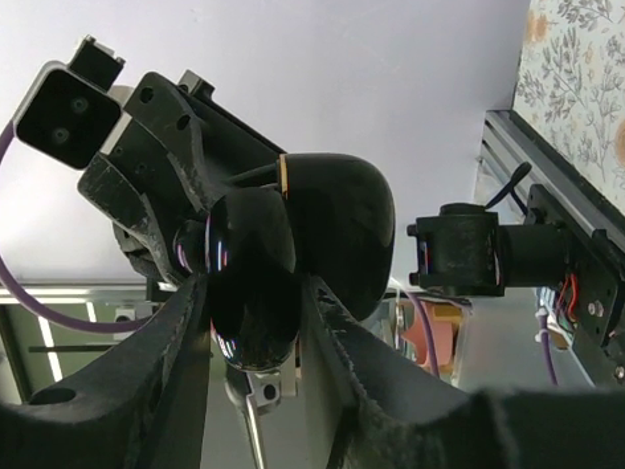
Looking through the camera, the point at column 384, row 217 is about 150 mm away.
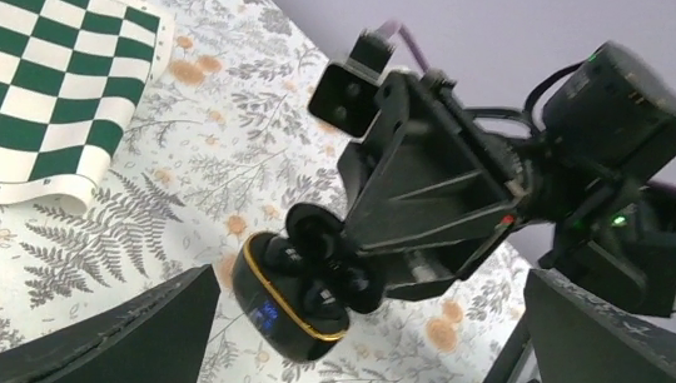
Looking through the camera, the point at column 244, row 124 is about 619 mm away.
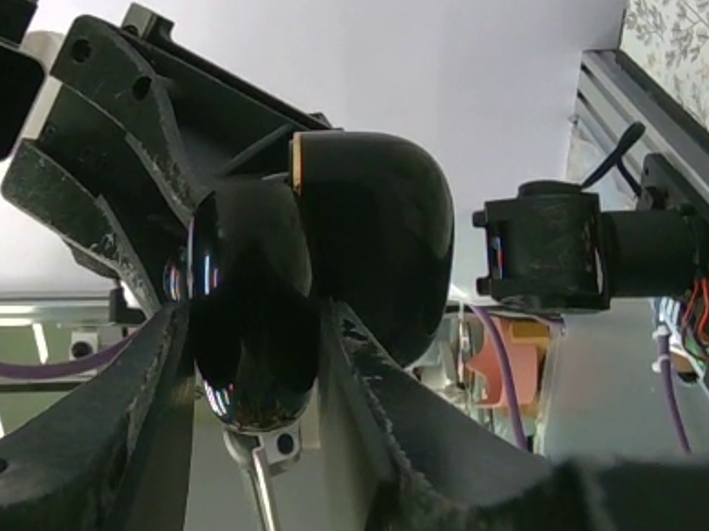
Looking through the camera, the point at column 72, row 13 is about 774 mm away.
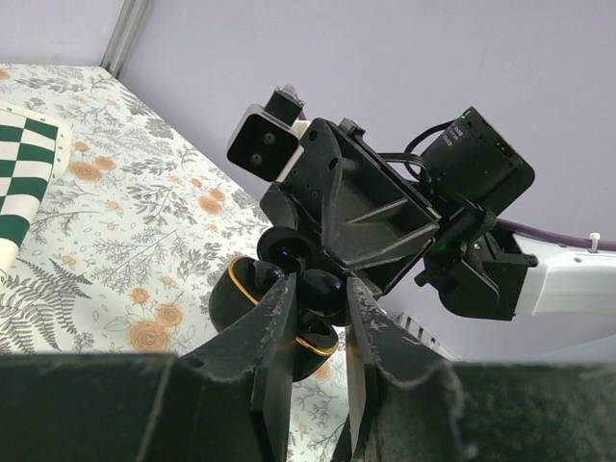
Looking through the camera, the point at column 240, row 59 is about 730 mm away.
